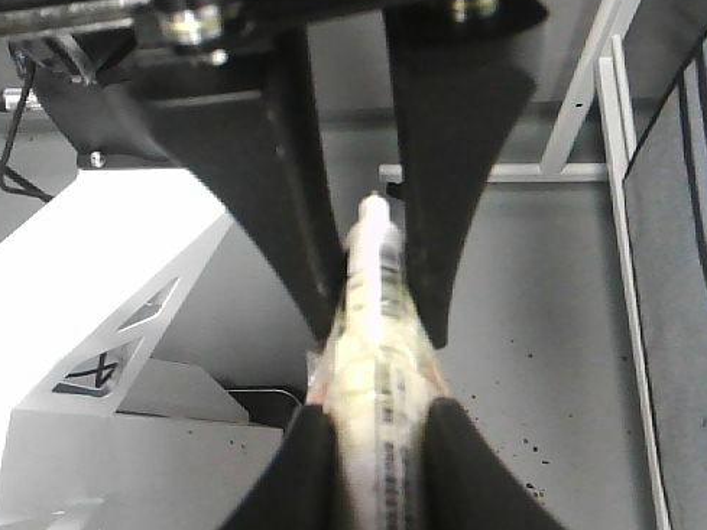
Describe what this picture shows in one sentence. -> Black robotic gripper fingers reach down around a pale yellowish, elongated object, with a grey floor, a white surface and a white metal frame in the background.
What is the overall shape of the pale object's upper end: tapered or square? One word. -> Tapered
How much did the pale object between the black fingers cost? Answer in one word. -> Unknown
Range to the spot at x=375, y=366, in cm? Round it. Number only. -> 11
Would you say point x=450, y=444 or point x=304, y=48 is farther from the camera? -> point x=304, y=48
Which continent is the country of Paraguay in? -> South America
